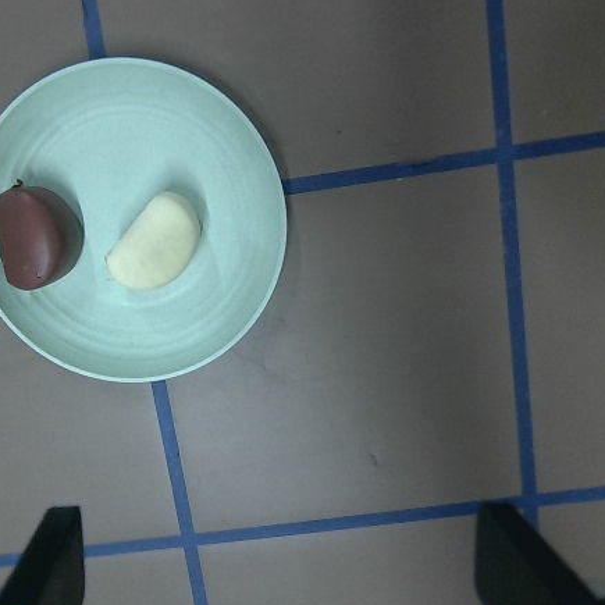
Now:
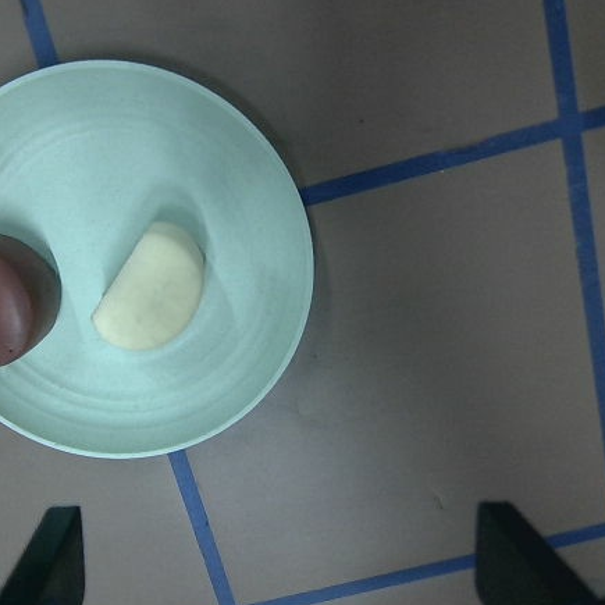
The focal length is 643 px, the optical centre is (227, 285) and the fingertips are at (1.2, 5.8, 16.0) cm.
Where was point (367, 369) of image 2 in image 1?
[325, 336]
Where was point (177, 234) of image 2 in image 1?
[181, 201]
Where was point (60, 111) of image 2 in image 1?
[102, 96]
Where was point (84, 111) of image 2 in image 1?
[120, 98]
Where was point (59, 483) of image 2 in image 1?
[59, 404]
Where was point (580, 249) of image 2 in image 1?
[507, 256]
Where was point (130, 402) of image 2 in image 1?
[126, 339]
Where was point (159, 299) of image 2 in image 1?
[161, 248]
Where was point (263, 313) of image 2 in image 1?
[243, 278]
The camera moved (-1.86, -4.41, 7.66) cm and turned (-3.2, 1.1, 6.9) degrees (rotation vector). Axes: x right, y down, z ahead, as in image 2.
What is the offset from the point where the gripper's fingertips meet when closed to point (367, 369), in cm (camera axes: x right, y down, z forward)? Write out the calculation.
Match in image 1: (325, 336)
Lens distortion: small
With the camera's turn undone = (325, 336) rotated by (3.2, -1.1, -6.9) degrees = (315, 289)
Shift in y = 289 - 369 = -80 px
Pixels from centre = 289 - 285 = 4 px
Depth = (focal length × move down - pixels from centre × move ahead) / shift = (643 × (-4.41) - 4 × 7.66) / (-80) = (-2835.63 - 30.64) / (-80) = -2866.27 / (-80) = 35.8 cm
Right of the camera = (x - centre x) × depth / focal length = (367 - 227) × 35.8 / 643 = 7.8 cm
Down from the camera = (y - centre y) × depth / focal length = (369 - 285) × 35.8 / 643 = 4.7 cm
From the fingertips = (right, down, depth) - fingertips = (7.8, 4.7, 35.8) - (1.2, 5.8, 16.0) = (6.6, -1.1, 19.8) cm
Would the fingertips close on that exact spot? no
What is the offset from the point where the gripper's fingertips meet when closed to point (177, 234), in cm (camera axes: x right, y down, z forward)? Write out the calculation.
Match in image 1: (181, 201)
Lens distortion: small
With the camera's turn undone = (181, 201) rotated by (3.2, -1.1, -6.9) degrees = (156, 171)
Shift in y = 171 - 234 = -63 px
Pixels from centre = 171 - 285 = -114 px
Depth = (focal length × move down - pixels from centre × move ahead) / shift = (643 × (-4.41) - (-114) × 7.66) / (-63) = (-2835.63 - (-873.24)) / (-63) = -1962.39 / (-63) = 31.1 cm
Right of the camera = (x - centre x) × depth / focal length = (177 - 227) × 31.1 / 643 = -2.4 cm
Down from the camera = (y - centre y) × depth / focal length = (234 - 285) × 31.1 / 643 = -2.5 cm
From the fingertips = (right, down, depth) - fingertips = (-2.4, -2.5, 31.1) - (1.2, 5.8, 16.0) = (-3.6, -8.3, 15.1) cm
Would the fingertips close on that exact spot? no
